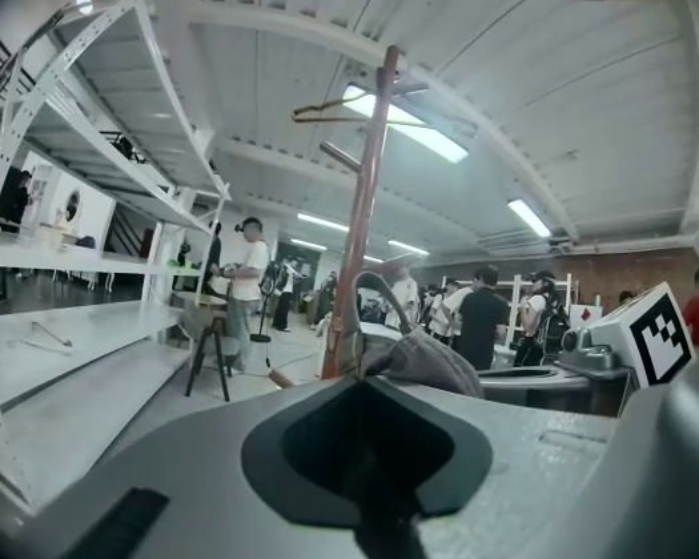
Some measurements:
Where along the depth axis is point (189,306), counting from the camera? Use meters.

1.45m, roughly.

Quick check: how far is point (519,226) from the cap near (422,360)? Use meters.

~4.48m

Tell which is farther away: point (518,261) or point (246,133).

I think point (518,261).

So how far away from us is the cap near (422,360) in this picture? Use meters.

It's roughly 0.10m from the lens.

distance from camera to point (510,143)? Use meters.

About 1.47m from the camera.

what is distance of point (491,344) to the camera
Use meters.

Around 1.48m.

